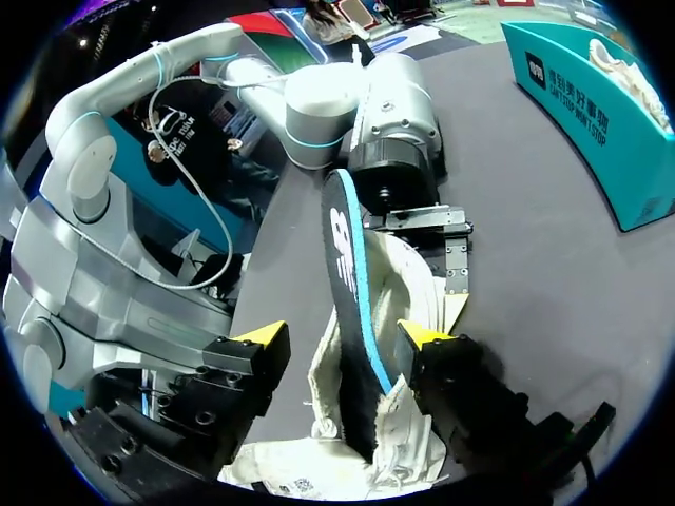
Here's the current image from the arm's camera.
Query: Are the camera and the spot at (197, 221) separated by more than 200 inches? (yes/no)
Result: No
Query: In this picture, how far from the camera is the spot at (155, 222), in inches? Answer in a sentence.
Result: The depth of the spot at (155, 222) is 62.1 inches.
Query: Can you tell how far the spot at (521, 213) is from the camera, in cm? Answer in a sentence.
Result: The range from the camera to the spot at (521, 213) is 18.8 centimeters.
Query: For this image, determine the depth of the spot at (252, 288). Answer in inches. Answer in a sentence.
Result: The distance from the camera to the spot at (252, 288) is 15.7 inches.
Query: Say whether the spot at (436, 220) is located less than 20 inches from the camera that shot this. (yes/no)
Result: Yes
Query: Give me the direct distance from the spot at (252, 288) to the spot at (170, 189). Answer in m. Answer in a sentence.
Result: The actual distance between the spot at (252, 288) and the spot at (170, 189) is close to 2.141 meters.
